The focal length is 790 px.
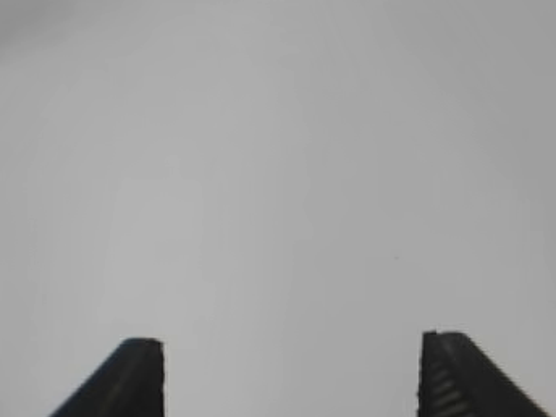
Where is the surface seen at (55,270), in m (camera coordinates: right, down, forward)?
(-0.116, 0.033, 0.420)

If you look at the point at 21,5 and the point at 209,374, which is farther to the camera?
the point at 21,5

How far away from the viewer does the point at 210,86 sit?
51.1 centimetres

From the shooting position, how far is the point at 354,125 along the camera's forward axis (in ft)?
1.636

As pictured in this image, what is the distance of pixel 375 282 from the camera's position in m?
0.427

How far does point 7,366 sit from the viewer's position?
0.386 meters

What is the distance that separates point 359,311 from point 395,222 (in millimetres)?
64

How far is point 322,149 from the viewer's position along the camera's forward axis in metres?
0.485

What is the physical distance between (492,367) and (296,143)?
1.273 ft

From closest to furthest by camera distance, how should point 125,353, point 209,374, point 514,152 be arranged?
point 125,353, point 209,374, point 514,152

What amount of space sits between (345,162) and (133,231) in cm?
13.3

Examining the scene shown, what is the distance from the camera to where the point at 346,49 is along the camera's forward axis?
542mm

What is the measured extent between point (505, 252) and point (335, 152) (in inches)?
4.62

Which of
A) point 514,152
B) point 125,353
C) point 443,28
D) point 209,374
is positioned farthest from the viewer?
point 443,28

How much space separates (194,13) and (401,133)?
0.558 feet

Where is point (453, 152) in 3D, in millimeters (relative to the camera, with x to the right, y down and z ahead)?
(109, -35, 489)

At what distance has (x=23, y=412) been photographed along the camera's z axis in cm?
37.3

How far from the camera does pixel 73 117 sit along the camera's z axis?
0.485m

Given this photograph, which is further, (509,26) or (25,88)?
(509,26)

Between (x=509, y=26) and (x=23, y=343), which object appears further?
(x=509, y=26)

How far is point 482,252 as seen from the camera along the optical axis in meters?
0.443

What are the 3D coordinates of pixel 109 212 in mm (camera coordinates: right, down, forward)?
(-94, 2, 445)

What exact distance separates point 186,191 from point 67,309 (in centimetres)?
9.7
